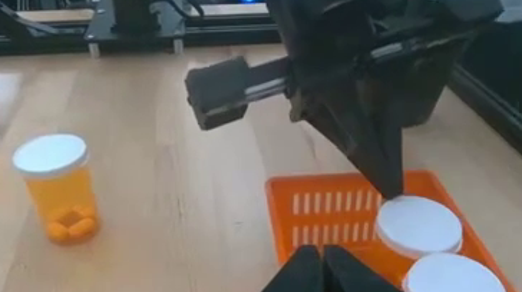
(1) Which way must the white-capped orange bottle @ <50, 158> move to reach the basket @ <324, 205>, left or right?
1: left 2: right
Solution: 2: right
(2) Direction in the image for moving the basket @ <324, 205> to the white-capped orange bottle? Pick up or down.
1: down 2: up
Solution: 2: up
